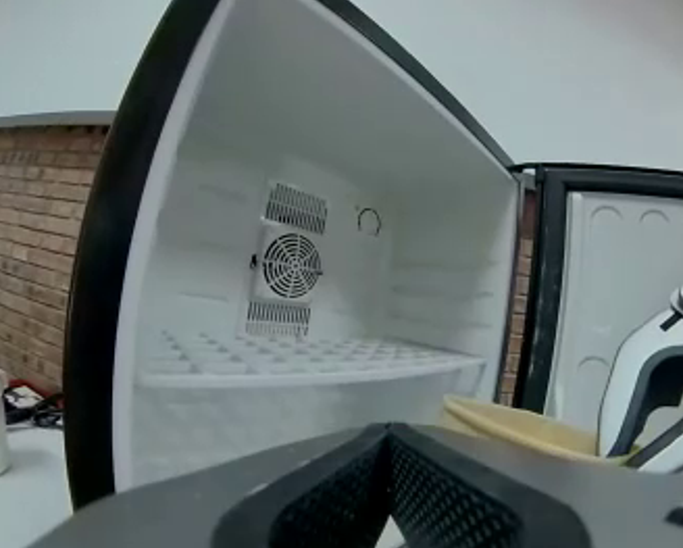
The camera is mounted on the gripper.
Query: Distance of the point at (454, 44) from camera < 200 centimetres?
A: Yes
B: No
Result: A
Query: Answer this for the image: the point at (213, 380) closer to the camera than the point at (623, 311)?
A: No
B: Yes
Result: B
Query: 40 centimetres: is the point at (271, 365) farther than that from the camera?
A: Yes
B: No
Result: B
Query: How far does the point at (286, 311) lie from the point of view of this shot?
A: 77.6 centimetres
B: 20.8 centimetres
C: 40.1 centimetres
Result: C
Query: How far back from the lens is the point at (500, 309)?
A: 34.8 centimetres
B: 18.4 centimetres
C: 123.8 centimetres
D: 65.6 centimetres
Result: A
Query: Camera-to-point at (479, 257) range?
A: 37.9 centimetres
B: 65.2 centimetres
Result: A
